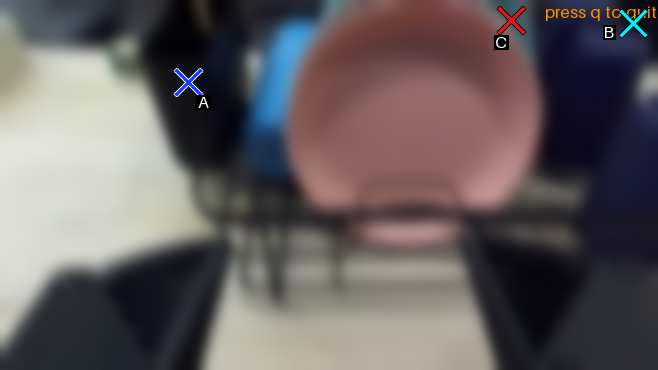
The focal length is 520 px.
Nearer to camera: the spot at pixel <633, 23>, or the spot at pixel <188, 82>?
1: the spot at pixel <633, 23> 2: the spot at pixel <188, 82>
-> 2
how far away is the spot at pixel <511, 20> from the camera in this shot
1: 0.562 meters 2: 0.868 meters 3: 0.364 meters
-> 3
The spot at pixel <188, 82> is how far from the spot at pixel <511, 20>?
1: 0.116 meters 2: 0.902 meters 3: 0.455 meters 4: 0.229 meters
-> 4
